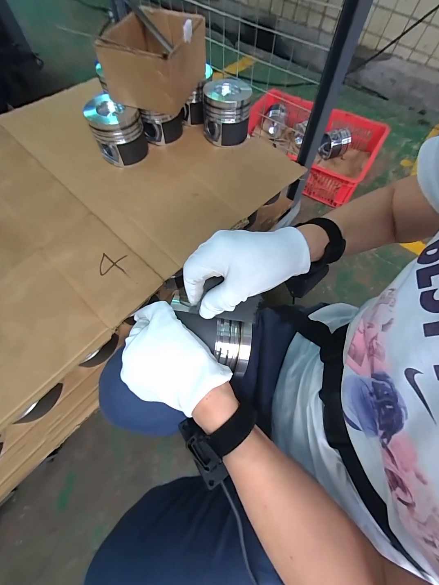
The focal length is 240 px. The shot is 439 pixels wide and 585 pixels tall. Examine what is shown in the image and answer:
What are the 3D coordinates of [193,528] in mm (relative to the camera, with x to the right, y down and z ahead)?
(-30, 271, 273)

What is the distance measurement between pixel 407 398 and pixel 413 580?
0.509ft

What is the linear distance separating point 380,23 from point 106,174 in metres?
1.891

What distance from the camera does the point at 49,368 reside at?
0.375 meters

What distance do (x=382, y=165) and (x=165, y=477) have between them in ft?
5.054

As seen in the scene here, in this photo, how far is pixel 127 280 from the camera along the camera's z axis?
431mm

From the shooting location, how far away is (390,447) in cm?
17.2

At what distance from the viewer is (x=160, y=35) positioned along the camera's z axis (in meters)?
0.498

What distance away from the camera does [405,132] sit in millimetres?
1243

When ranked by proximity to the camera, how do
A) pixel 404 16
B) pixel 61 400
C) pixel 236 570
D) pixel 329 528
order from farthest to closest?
pixel 404 16 > pixel 61 400 > pixel 236 570 > pixel 329 528

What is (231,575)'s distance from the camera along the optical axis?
256 mm

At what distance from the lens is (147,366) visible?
22.7 centimetres

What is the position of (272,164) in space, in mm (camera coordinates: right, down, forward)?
(131, -318, 586)

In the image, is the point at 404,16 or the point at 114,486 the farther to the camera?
the point at 404,16

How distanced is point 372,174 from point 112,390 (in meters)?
1.352

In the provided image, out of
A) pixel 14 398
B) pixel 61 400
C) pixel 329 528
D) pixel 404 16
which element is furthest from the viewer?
pixel 404 16

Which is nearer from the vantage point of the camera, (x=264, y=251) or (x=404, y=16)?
(x=264, y=251)

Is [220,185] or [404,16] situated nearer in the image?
[220,185]

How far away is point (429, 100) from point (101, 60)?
1879 mm

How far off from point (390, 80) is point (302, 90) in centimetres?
53.0

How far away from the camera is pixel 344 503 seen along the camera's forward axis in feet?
0.813

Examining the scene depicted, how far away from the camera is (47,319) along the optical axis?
0.405 meters

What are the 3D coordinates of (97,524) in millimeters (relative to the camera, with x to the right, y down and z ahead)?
(-309, 586, 599)
